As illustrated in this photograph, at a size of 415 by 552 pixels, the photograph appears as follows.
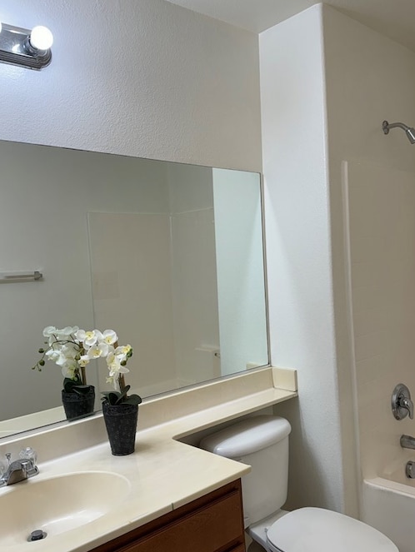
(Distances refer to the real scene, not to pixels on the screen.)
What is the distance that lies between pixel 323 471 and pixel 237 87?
170 centimetres

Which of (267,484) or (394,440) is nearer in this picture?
(267,484)

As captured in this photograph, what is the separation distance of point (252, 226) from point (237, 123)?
18.0 inches

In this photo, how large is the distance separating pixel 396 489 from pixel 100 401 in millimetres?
1275

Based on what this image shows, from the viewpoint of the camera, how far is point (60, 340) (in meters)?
1.69

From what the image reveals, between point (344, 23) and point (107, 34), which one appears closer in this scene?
point (107, 34)

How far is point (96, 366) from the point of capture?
179cm

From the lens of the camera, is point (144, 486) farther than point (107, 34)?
No

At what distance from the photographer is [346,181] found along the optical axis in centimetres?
213

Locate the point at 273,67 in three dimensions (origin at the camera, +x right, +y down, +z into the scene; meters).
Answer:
(0.29, -0.92, 2.27)

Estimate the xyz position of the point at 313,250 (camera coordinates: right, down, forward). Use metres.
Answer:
(0.45, -0.11, 2.12)

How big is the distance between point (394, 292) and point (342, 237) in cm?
49

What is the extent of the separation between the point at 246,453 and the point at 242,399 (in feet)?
1.14

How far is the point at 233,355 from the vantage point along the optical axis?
2.29 metres

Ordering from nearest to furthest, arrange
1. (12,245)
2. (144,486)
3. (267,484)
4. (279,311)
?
1. (144,486)
2. (12,245)
3. (267,484)
4. (279,311)

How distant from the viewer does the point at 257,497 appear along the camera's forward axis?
190cm

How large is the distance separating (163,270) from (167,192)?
32 centimetres

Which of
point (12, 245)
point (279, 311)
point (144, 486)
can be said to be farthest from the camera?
point (279, 311)

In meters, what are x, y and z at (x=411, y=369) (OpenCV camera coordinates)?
(1.02, 0.47, 2.49)

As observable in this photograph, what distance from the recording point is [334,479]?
208 centimetres

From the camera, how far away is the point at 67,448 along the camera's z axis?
163 cm

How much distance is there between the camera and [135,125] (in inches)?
74.6

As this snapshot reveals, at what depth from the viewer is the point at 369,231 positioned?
7.33 ft
